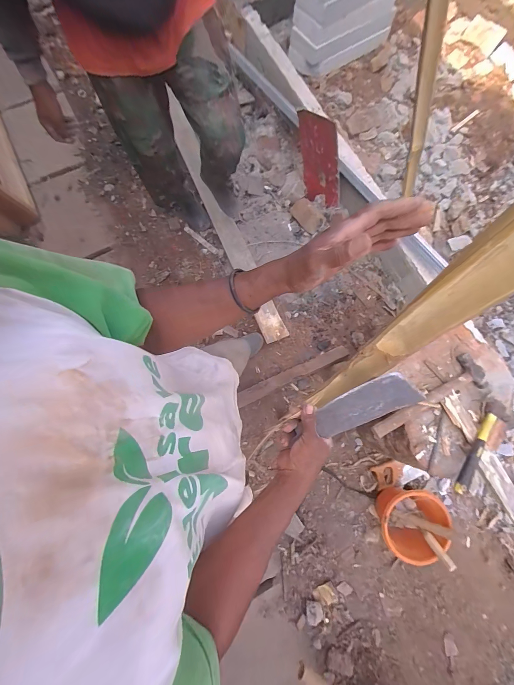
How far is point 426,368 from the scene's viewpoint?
0.75 meters

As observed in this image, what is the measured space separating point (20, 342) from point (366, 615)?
1562mm

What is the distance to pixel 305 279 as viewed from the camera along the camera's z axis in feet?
0.97

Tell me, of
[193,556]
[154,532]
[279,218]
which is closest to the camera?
[154,532]

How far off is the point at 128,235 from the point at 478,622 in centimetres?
229.0

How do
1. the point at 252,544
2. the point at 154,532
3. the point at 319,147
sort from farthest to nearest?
the point at 319,147
the point at 252,544
the point at 154,532

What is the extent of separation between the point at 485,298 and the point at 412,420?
1.919 feet

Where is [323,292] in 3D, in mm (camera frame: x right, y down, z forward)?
(332, -249, 1363)

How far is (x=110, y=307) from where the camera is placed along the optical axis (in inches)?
9.89

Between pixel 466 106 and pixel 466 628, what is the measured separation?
7.487 feet

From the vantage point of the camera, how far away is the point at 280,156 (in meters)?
1.51

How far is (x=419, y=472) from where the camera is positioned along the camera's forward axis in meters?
1.17

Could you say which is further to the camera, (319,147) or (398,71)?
(398,71)

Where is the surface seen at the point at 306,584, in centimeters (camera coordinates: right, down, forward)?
(20.9, 102.9, 116.2)

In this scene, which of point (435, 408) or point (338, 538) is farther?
point (338, 538)

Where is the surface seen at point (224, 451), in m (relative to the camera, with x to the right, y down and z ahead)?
(-0.046, 0.153, 0.384)

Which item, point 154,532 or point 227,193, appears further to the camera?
point 227,193

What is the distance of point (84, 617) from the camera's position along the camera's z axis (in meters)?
0.15

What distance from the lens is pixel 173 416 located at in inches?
11.05

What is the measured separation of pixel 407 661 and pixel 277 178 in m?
2.23

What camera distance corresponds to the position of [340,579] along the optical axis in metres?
1.14

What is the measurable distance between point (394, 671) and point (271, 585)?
0.53 metres

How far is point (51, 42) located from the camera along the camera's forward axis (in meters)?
1.56
